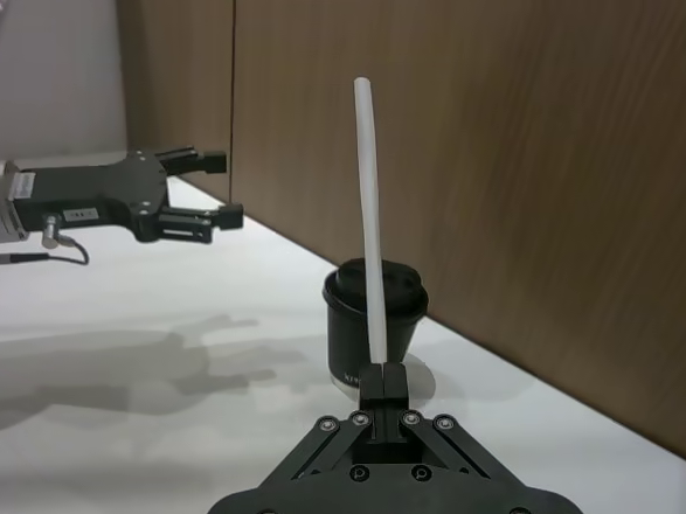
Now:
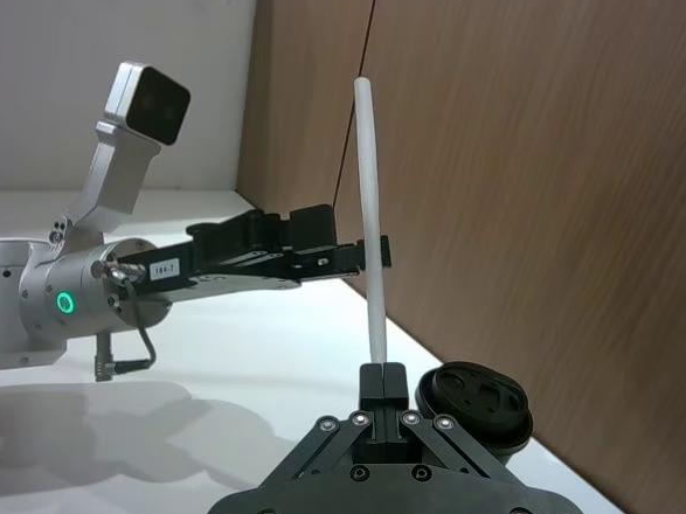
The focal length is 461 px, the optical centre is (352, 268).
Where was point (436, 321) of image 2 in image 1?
[345, 239]
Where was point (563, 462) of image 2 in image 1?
[468, 338]
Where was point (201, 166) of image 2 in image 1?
[87, 126]
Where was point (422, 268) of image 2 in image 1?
[324, 191]
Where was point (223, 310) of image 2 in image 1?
[135, 260]
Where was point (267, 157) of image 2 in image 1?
[156, 107]
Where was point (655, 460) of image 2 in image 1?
[535, 317]
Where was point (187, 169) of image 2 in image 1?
[72, 132]
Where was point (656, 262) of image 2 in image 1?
[516, 145]
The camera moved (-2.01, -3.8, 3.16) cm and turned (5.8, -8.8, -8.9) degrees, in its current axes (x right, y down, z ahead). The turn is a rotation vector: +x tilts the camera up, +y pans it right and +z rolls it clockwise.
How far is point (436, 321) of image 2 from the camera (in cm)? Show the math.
Match in image 1: (345, 239)
Lens distortion: small
Without the rotation = (345, 239) rotated by (-5.8, 8.8, 8.9) degrees = (417, 290)
Shift in y = 290 - 321 = -31 px
Pixels from centre = 290 - 268 = 22 px
Depth = (focal length * move down - pixels from centre * move ahead) / shift = (461 * (-3.8) - 22 * 3.16) / (-31) = (-1751.8 - 69.52) / (-31) = -1821.32 / (-31) = 58.8 cm
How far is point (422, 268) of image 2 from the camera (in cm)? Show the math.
Match in image 1: (324, 191)
Lens distortion: small
Without the rotation = (324, 191) rotated by (-5.8, 8.8, 8.9) degrees = (403, 240)
Shift in y = 240 - 268 = -28 px
Pixels from centre = 240 - 268 = -28 px
Depth = (focal length * move down - pixels from centre * move ahead) / shift = (461 * (-3.8) - (-28) * 3.16) / (-28) = (-1751.8 - (-88.48)) / (-28) = -1663.32 / (-28) = 59.4 cm
